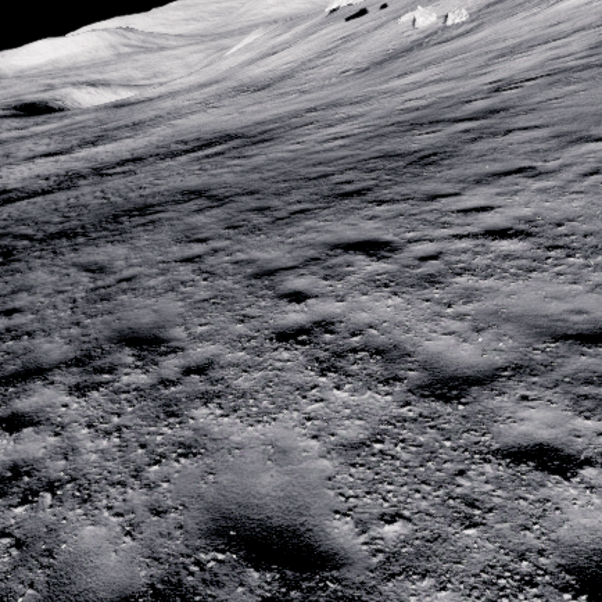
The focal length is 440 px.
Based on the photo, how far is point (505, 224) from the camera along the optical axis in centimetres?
785

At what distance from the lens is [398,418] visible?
14.4 feet

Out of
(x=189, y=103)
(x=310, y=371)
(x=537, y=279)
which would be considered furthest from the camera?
(x=189, y=103)

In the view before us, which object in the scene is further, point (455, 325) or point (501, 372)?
point (455, 325)

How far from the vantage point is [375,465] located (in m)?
3.93

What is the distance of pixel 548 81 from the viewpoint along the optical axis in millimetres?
15808

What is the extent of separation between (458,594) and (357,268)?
5.23m

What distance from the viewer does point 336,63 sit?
4095 centimetres

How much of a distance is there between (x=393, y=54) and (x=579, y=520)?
1469 inches

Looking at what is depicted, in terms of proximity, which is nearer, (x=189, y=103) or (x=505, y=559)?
(x=505, y=559)

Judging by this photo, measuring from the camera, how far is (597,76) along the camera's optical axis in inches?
579

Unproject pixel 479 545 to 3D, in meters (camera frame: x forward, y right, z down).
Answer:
(3.15, 1.31, 1.81)

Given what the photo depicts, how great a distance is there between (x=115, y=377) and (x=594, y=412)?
17.8ft

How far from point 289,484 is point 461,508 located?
1448 mm

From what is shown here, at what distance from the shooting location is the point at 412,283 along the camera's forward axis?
22.0 ft

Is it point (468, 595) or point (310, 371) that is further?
point (310, 371)

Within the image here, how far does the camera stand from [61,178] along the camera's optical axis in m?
26.6

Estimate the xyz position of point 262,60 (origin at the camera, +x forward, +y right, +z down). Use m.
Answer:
(61.97, -5.17, -31.28)

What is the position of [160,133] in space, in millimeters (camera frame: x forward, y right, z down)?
(36023, -11119, -12927)

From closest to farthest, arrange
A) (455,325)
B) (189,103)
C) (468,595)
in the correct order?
(468,595), (455,325), (189,103)

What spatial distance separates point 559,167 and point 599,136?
1.87 m

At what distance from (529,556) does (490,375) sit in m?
2.04

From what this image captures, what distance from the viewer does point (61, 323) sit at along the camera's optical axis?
298 inches
